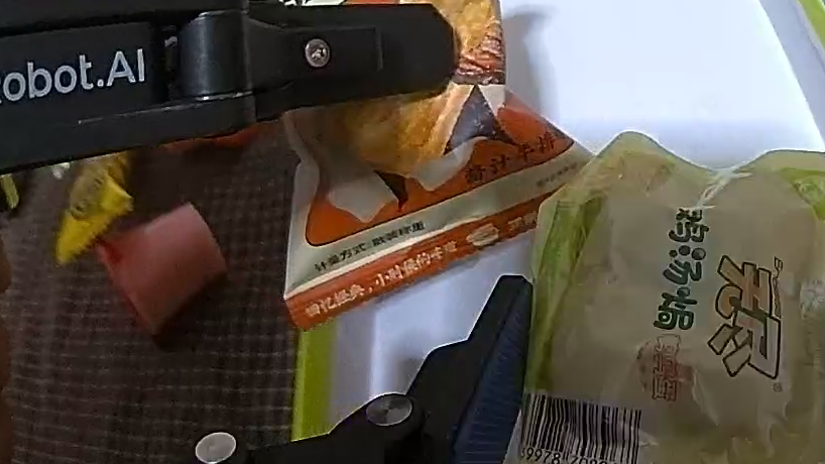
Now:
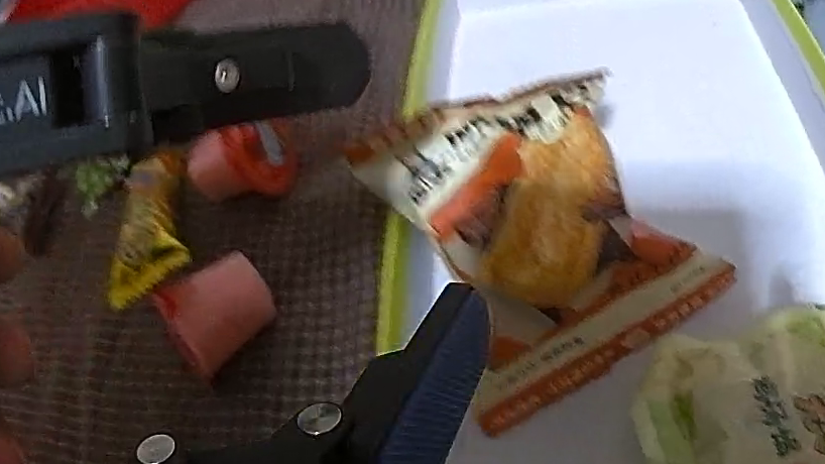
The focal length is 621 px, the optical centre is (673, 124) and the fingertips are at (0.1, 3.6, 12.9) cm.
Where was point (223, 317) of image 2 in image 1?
[169, 270]
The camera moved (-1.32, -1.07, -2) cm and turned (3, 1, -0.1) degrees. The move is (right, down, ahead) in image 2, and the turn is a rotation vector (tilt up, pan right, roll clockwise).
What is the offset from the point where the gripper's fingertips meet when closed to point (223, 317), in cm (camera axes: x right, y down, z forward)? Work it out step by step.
Match in image 1: (169, 270)
Lens distortion: too large to triangulate
Estimated depth: about 16.2 cm
Right of the camera: about -15.2 cm
Down from the camera: about 6.5 cm
Offset = (right, down, depth) - fingertips = (-15.2, 6.5, 16.2) - (0.1, 3.6, 12.9) = (-15.3, 2.9, 3.3) cm
Between the fingers? no
